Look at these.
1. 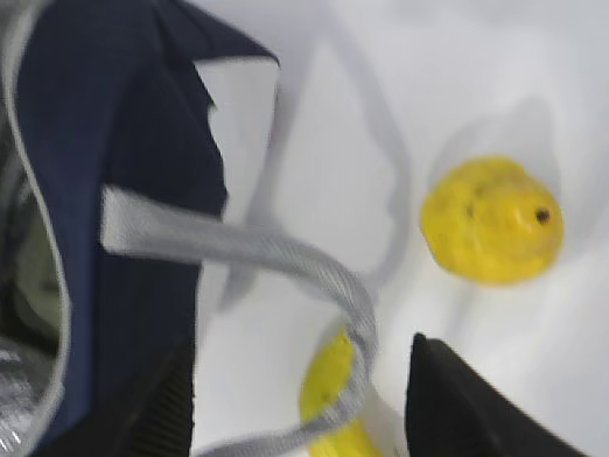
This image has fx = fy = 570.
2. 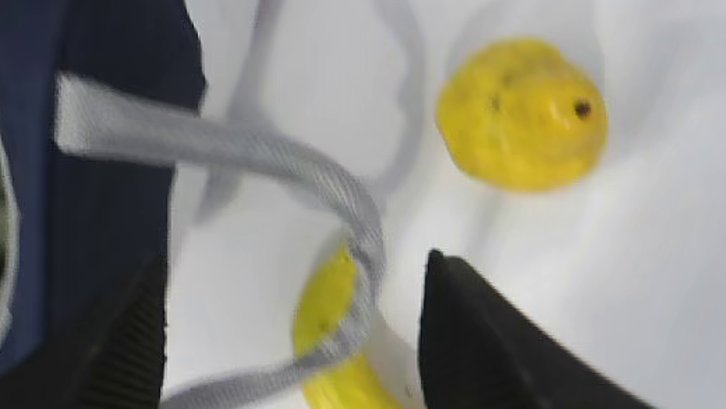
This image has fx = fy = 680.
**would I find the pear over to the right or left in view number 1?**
Right

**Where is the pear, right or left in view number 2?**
Right

